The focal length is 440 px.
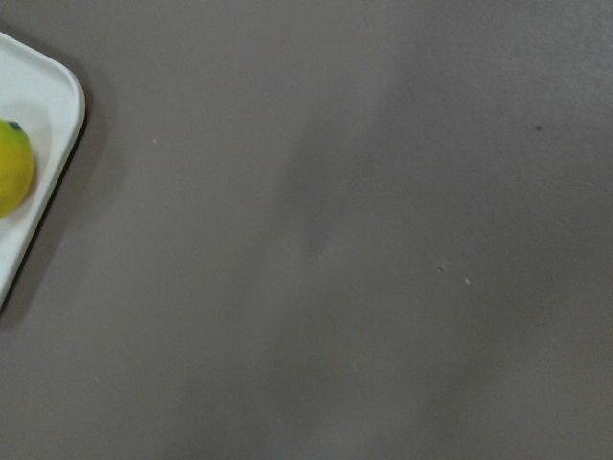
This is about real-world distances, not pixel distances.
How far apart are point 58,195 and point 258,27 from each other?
0.621ft

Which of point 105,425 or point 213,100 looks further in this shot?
point 105,425

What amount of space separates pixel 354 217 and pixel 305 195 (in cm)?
3.5

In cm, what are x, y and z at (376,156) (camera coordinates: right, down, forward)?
(4.2, -4.4, 26.9)

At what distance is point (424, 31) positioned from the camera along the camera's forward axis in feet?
0.857

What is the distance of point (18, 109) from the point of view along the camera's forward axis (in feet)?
1.092

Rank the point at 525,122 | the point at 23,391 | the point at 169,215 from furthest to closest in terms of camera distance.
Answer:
the point at 23,391
the point at 169,215
the point at 525,122

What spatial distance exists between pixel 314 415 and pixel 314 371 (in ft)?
0.091

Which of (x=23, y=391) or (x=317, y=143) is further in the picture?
(x=23, y=391)

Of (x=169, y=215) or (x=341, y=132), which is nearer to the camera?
(x=341, y=132)

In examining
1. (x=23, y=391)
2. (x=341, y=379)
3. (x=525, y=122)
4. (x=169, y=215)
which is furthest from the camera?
(x=23, y=391)

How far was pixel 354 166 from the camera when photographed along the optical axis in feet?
0.893

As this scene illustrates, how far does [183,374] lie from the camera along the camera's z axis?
30.2cm

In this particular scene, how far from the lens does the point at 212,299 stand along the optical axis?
0.973 feet

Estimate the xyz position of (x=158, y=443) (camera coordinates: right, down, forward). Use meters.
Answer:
(-0.104, 0.149, 0.307)

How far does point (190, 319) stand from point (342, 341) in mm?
105

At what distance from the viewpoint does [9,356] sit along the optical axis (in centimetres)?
33.9

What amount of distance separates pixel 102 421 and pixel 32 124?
0.225 m

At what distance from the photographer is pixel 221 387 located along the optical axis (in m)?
0.295

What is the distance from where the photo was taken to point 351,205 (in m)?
0.273

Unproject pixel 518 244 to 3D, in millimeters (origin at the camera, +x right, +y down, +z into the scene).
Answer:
(119, 9, 249)

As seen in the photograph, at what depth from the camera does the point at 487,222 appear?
25.4 centimetres

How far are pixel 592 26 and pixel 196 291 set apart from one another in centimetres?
28.2
